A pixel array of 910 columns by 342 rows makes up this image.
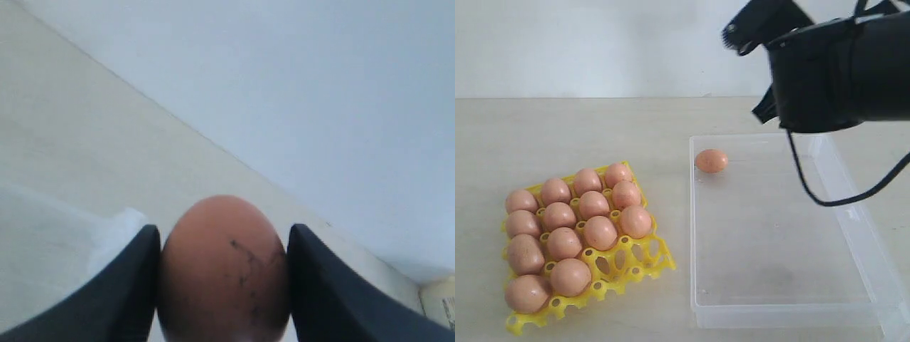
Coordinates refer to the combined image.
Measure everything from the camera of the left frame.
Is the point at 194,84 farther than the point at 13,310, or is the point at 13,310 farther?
the point at 194,84

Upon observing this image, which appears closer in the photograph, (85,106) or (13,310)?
(13,310)

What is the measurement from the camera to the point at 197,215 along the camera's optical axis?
0.108 metres

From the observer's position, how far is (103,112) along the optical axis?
43.7 cm

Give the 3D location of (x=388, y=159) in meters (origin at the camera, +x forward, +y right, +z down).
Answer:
(0.601, 0.276, 0.006)

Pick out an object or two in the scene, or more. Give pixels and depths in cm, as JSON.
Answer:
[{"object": "brown egg", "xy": [224, 274], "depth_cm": 9.4}]

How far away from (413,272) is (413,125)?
579mm

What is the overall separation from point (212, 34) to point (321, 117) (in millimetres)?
212

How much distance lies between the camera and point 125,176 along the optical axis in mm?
418

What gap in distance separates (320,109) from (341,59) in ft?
0.287

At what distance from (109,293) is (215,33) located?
0.397 metres

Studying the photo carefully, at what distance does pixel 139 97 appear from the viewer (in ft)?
1.652

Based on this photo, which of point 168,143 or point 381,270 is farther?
point 381,270

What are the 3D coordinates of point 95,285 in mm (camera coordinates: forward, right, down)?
(80, -30, 29)

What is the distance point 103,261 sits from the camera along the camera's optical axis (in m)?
0.350

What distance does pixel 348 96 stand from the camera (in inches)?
19.60

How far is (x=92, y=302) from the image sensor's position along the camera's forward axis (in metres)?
0.073

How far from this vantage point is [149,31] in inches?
16.98
